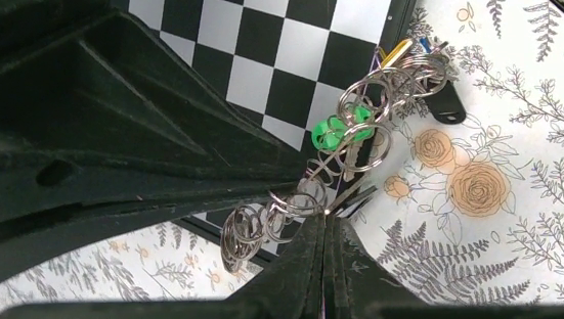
[INFO] the point at <95, 92> farther than the point at <59, 154> by: 31 mm
[INFO] camera range to the point at <274, 169>: 145 mm
[INFO] the point at <232, 287> depth estimate: 413 mm
